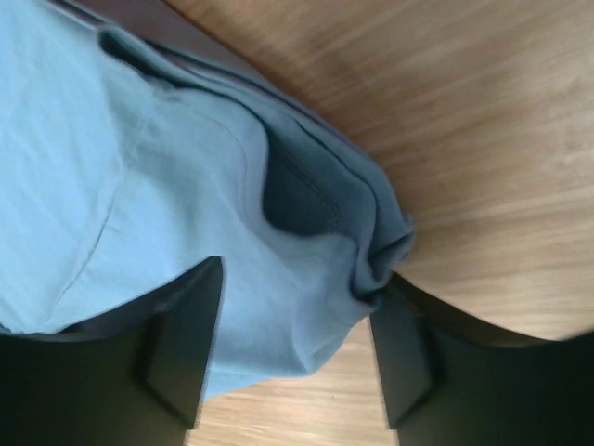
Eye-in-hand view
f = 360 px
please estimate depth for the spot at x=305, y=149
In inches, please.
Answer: 5 in
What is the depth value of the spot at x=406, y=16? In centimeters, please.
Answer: 11 cm
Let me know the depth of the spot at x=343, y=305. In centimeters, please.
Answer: 14 cm
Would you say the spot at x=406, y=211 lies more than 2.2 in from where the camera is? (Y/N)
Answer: Y
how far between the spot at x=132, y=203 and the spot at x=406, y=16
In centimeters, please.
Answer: 16 cm
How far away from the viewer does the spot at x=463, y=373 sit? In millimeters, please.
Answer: 60 mm
